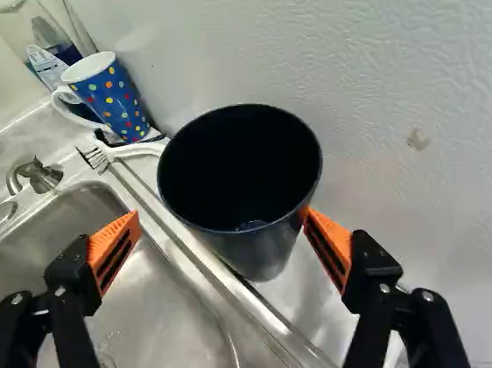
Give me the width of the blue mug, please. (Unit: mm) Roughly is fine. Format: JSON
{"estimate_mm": 126}
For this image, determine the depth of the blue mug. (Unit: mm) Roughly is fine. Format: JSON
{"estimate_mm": 299}
